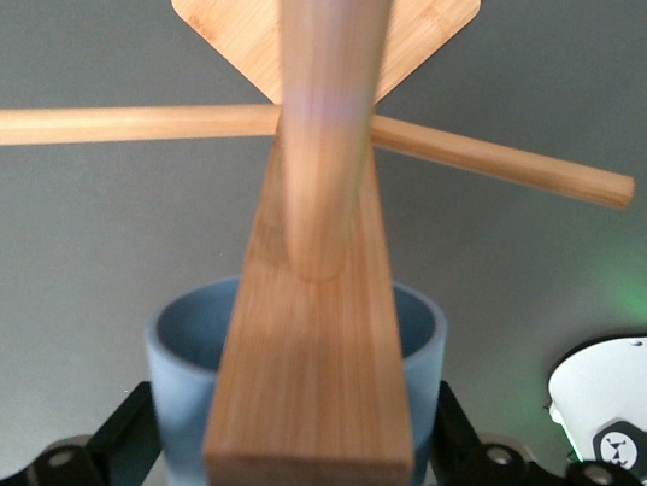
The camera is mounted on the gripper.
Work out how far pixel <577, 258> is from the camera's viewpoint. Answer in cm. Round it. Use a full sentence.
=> Pixel <577, 258> has a depth from the camera of 46 cm.
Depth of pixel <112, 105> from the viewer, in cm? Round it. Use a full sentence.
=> From where the picture was taken, pixel <112, 105> is about 38 cm away.
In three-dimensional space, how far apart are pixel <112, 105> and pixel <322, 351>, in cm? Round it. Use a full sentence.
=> The segment joining pixel <112, 105> and pixel <322, 351> has a length of 36 cm.
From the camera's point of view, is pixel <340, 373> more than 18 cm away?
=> nope
